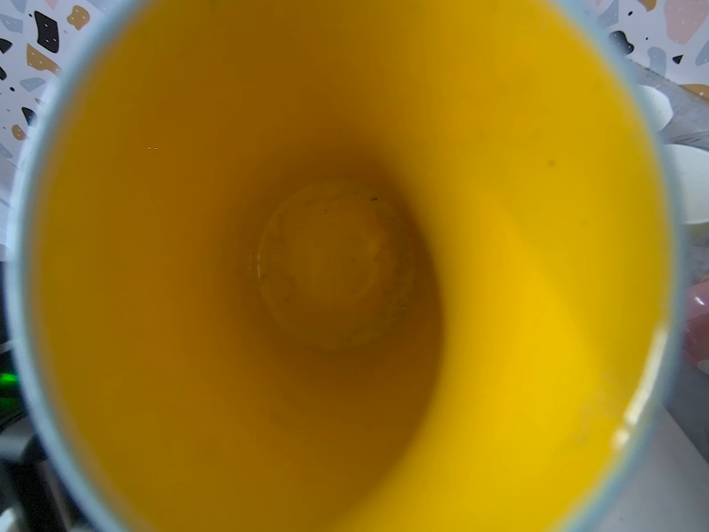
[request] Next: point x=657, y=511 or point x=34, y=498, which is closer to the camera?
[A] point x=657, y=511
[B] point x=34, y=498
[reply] B
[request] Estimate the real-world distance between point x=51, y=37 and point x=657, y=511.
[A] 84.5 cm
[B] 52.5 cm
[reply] A
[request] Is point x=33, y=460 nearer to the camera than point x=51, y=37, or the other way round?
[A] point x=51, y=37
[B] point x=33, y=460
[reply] B
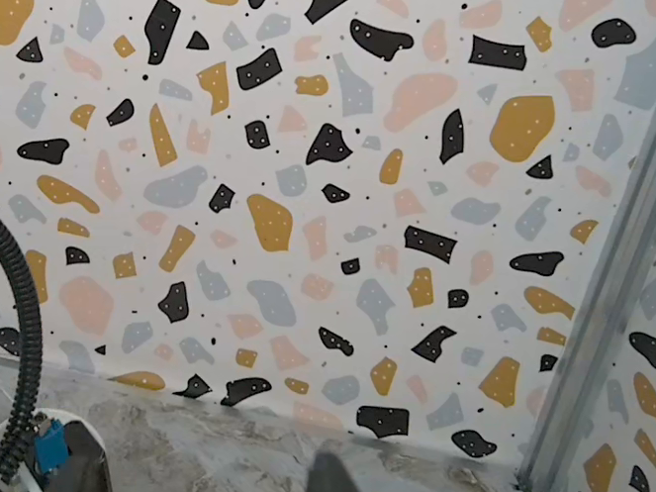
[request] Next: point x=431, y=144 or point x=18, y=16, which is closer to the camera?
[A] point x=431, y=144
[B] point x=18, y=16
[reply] B
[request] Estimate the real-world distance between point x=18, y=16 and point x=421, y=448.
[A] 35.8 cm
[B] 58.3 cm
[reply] B
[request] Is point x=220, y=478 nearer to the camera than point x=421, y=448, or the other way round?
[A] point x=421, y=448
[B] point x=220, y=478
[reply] B
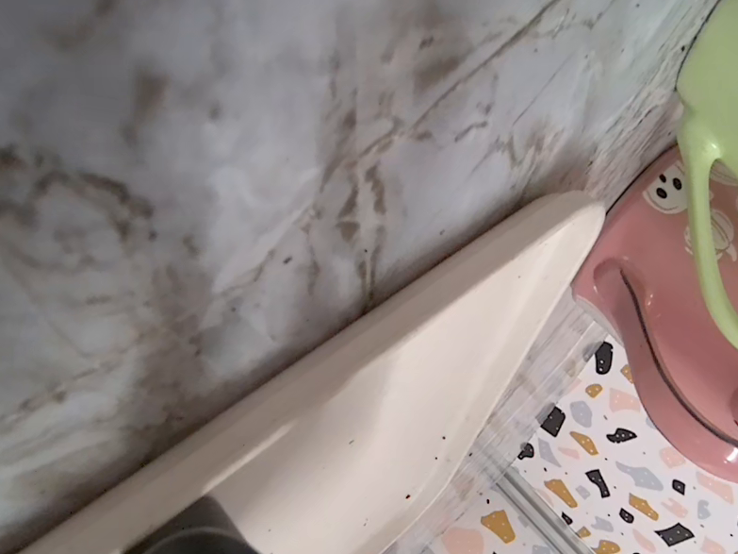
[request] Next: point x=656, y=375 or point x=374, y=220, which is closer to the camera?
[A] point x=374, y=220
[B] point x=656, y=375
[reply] A
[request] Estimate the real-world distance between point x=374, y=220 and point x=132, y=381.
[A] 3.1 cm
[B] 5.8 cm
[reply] B
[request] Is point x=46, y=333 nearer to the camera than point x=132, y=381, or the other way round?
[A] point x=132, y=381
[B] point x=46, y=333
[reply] B
